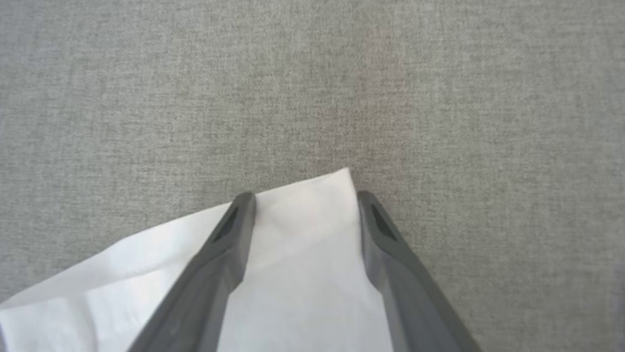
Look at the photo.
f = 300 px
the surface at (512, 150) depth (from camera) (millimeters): 101
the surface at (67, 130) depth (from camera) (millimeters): 122
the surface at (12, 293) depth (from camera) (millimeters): 120
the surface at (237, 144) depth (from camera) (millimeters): 112
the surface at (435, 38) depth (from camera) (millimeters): 108
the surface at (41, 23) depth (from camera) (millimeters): 131
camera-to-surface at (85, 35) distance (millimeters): 127
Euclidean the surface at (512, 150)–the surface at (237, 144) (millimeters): 99
